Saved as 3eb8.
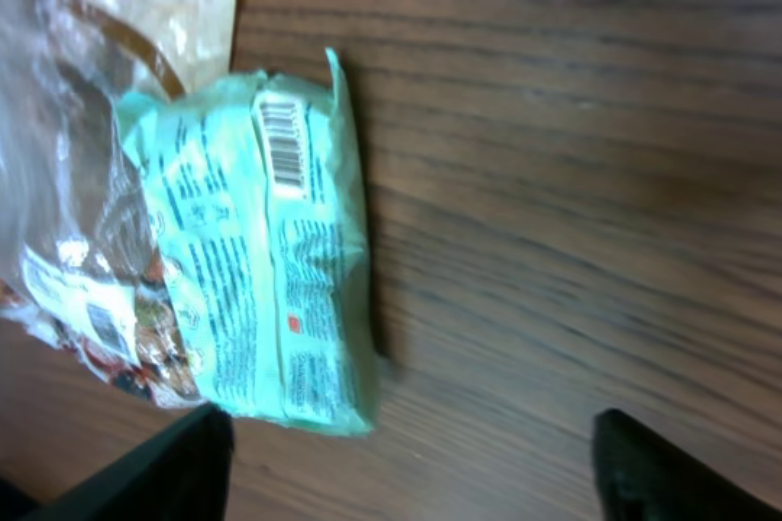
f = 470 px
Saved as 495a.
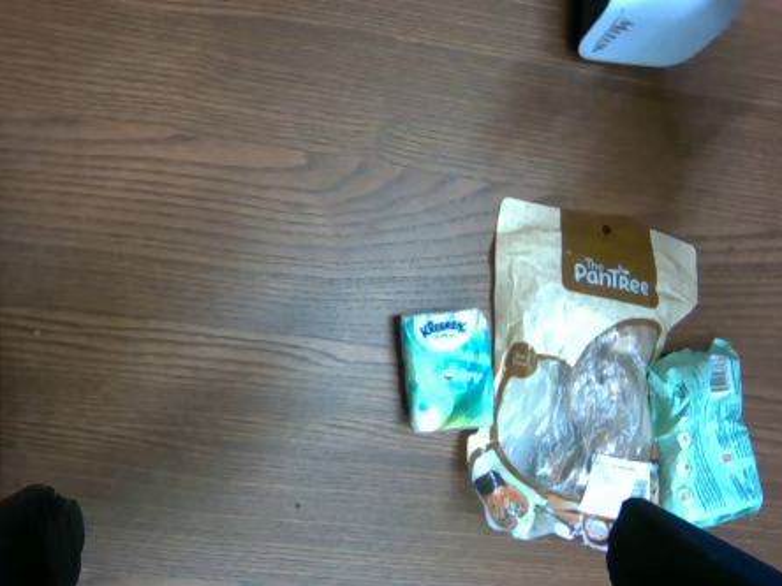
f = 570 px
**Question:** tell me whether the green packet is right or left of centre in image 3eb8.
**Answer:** left

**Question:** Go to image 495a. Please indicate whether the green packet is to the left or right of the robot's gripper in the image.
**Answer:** right

